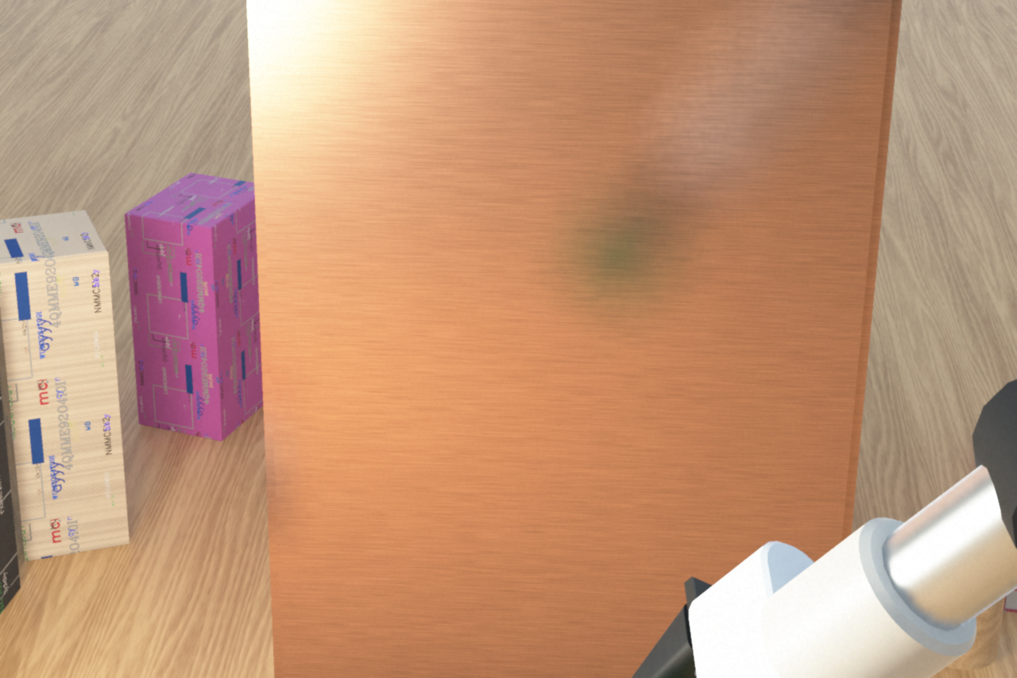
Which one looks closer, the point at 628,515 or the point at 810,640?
the point at 810,640

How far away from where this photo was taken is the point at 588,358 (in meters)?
1.081

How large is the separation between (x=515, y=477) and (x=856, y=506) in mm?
362

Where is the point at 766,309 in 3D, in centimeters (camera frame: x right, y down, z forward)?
(13.3, -1.5, 106.4)

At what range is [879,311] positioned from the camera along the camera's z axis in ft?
5.533

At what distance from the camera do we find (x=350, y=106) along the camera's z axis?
1030 millimetres

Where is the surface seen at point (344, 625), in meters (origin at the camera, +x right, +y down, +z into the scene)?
(-0.092, 0.161, 1.158)

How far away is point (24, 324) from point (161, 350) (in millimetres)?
212

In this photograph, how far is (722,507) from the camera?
111.4 centimetres

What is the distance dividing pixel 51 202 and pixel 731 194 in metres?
1.004

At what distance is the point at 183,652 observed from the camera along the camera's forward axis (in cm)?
121.7

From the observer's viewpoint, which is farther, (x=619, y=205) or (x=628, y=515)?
(x=628, y=515)

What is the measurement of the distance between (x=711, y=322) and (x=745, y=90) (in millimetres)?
126

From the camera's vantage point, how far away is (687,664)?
824 millimetres

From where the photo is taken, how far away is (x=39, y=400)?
1.267 meters

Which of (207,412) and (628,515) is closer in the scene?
(628,515)

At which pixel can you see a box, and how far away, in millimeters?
[60, 387], 1269 millimeters

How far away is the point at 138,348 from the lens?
145.7 cm
